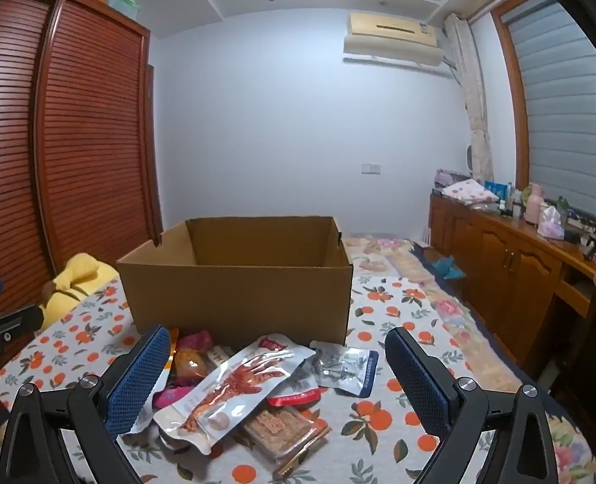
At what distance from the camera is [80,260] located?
60.1 cm

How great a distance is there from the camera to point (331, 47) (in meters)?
1.758

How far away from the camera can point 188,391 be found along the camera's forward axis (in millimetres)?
208

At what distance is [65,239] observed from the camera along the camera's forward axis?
670 millimetres

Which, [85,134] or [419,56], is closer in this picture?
[85,134]

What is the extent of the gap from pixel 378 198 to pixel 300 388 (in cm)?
212.5

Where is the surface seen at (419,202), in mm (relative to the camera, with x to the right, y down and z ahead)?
(1103, -358, 2160)

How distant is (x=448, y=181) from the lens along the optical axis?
1.831m

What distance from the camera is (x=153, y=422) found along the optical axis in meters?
0.187

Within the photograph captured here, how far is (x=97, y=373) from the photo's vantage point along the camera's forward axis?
0.231 metres

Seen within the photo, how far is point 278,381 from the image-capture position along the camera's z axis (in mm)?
220

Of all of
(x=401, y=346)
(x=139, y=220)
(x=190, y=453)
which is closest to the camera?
(x=401, y=346)

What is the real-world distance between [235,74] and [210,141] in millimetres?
652

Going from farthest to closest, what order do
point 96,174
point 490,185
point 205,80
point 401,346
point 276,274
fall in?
point 205,80, point 490,185, point 96,174, point 276,274, point 401,346

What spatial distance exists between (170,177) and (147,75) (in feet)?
3.897

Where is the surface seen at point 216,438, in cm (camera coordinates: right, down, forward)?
(-6.5, 16.5, 16.5)

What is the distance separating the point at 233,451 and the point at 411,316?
0.319 meters

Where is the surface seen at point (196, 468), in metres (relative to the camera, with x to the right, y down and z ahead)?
(-0.084, 0.197, 0.148)

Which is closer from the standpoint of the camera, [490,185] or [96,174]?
[96,174]

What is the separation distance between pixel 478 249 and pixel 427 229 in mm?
829

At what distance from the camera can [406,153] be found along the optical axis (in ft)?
6.656

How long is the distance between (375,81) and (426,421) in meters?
2.368

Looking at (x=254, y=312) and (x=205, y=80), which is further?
(x=205, y=80)
